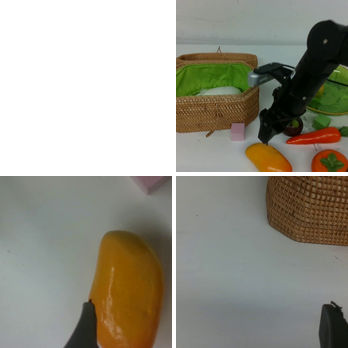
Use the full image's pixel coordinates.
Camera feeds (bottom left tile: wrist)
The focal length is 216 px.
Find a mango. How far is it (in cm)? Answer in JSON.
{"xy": [127, 288], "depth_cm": 16.9}
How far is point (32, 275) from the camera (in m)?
0.28
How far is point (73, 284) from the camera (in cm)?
26.2
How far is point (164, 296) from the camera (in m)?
0.23
